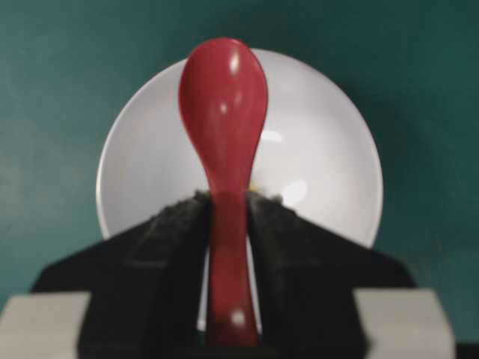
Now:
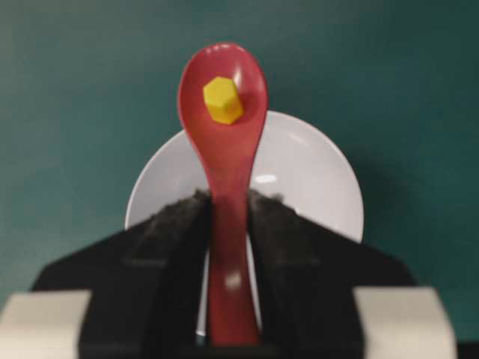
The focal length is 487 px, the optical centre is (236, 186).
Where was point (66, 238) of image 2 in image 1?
[28, 179]
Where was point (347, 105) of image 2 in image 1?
[365, 15]
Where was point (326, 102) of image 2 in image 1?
[338, 10]
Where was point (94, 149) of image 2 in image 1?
[46, 64]
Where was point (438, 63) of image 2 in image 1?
out of view
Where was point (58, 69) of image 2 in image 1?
out of view
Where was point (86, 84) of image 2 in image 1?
out of view
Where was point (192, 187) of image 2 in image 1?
[172, 132]
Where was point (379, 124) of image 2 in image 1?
[402, 45]
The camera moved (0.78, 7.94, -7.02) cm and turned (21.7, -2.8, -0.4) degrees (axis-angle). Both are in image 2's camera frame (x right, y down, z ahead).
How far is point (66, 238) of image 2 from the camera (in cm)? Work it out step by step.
In image 1: (28, 179)
Lens distortion: small
Without the rotation = (28, 179) rotated by (-21.7, 2.8, 0.4) degrees = (42, 368)
Parallax in y = 368 - 238 = 130 px
Pixels from centre = 368 - 186 = 182 px
Depth = (focal length * move down - pixels from centre * move ahead) / parallax = (487 * 7.94 - 182 * (-7.02)) / 130 = (3866.78 - (-1277.64)) / 130 = 5144.42 / 130 = 39.6 cm
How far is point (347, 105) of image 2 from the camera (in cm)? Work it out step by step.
In image 1: (365, 15)
Lens distortion: small
Without the rotation = (365, 15) rotated by (-21.7, 2.8, 0.4) degrees = (384, 206)
Parallax in y = 206 - 105 = 101 px
Pixels from centre = 206 - 186 = 20 px
Depth = (focal length * move down - pixels from centre * move ahead) / parallax = (487 * 7.94 - 20 * (-7.02)) / 101 = (3866.78 - (-140.4)) / 101 = 4007.18 / 101 = 39.7 cm
